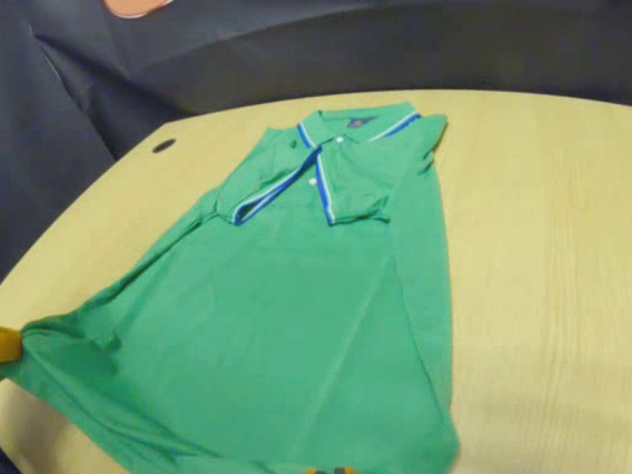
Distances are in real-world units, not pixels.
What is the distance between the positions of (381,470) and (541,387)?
0.367 ft

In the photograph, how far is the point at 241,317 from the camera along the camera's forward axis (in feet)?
1.01

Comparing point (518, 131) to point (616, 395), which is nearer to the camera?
point (616, 395)

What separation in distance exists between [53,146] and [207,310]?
2.900 feet

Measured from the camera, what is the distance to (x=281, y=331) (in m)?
0.29

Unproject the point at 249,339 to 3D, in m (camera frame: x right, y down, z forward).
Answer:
(-0.052, 0.088, 0.287)

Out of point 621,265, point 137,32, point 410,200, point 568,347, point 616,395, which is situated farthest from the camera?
point 137,32

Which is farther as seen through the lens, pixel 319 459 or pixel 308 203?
pixel 308 203

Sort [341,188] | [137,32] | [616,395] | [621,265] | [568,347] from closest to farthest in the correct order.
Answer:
[616,395] < [568,347] < [621,265] < [341,188] < [137,32]

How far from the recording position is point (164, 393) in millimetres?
267

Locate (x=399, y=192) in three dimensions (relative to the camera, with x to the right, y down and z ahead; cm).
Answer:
(8.2, -5.1, 38.2)

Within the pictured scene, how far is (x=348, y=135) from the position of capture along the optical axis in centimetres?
52.0

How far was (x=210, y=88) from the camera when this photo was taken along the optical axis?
2.578ft

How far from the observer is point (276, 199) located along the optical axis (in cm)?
44.1

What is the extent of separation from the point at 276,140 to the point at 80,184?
69.3cm

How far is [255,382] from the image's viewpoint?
0.833ft

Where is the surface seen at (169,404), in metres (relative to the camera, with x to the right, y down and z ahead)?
(-0.113, 0.139, 0.257)

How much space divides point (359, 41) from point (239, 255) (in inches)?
18.75

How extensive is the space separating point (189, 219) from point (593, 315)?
0.42m

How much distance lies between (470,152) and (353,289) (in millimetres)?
248

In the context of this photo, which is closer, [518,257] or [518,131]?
[518,257]

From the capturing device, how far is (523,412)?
182 millimetres

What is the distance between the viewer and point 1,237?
2.733 ft
